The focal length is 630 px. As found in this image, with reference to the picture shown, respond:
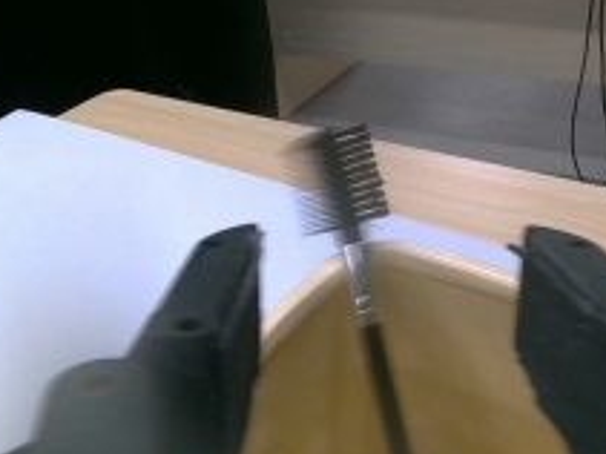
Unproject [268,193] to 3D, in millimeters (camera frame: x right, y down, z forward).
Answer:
(-21, -21, 398)

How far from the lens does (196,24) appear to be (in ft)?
4.572

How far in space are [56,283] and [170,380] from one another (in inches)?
12.37

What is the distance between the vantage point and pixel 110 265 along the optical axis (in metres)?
0.366

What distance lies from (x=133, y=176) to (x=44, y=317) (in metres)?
0.140

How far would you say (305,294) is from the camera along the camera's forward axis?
15.2cm

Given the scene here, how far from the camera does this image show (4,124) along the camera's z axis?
1.882ft

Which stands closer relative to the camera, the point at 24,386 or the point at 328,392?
the point at 328,392

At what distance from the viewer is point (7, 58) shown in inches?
51.18

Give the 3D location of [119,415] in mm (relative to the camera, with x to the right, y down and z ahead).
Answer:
(-18, 19, 63)

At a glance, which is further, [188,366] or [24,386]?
[24,386]

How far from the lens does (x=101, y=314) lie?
33.1 centimetres

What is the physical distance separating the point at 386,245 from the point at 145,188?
302 mm

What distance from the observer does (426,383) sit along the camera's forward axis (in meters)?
0.177

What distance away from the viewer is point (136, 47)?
154.4 centimetres

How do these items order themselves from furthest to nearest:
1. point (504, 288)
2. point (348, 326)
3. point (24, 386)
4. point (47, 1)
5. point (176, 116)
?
point (47, 1)
point (176, 116)
point (24, 386)
point (348, 326)
point (504, 288)

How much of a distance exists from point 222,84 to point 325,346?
1.364 meters

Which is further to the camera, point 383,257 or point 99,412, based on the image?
point 383,257

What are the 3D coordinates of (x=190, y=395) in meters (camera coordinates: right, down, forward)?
(-0.013, 0.020, 0.075)

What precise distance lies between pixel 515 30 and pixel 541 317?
1.407 m

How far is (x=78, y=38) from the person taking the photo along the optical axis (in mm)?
1425

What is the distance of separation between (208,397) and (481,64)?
149.1cm

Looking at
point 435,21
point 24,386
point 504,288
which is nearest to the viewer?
point 504,288
